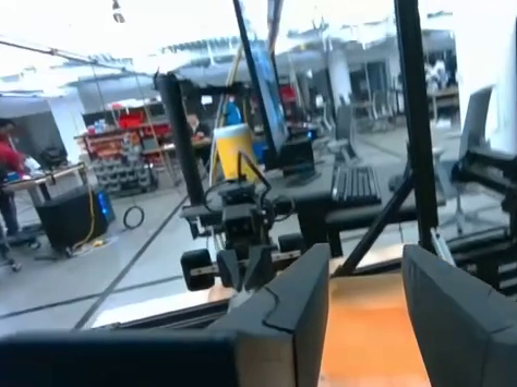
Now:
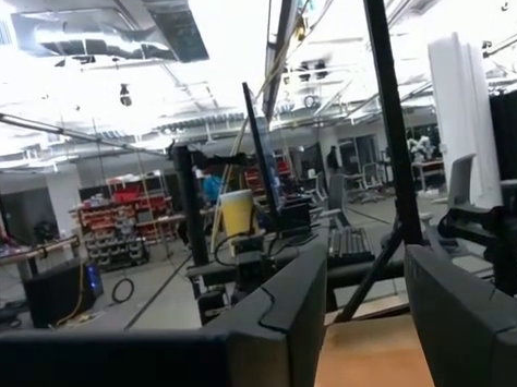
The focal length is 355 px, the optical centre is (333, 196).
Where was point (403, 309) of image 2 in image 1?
hidden
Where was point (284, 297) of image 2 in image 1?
on the gripper
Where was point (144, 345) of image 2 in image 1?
on the gripper
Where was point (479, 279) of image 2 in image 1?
on the gripper
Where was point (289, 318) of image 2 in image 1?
on the gripper
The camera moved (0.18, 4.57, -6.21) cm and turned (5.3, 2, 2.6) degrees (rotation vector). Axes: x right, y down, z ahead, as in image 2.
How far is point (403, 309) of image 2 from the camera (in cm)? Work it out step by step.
In image 1: hidden, so can't triangulate
Estimated depth: about 70.2 cm
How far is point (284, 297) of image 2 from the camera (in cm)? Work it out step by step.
In image 1: it moves with the camera, so can't triangulate
Estimated depth: about 7.2 cm
